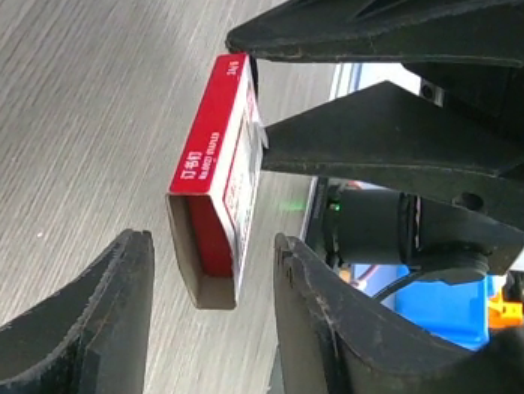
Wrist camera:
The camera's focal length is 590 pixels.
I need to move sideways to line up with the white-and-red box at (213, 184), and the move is 1 millimetre right.
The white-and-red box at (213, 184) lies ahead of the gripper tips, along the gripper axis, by 5 millimetres.
